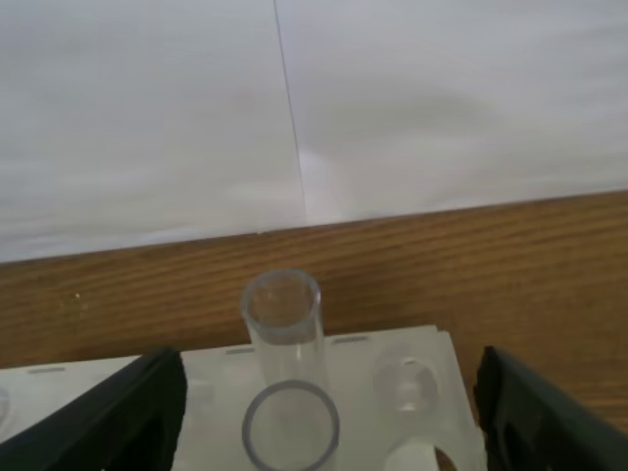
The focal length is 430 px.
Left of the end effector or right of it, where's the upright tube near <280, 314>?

Left.

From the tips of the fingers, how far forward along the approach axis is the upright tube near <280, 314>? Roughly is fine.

~11 cm.

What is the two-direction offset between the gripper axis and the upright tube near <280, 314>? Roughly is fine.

Left: 3 cm and down: 7 cm.

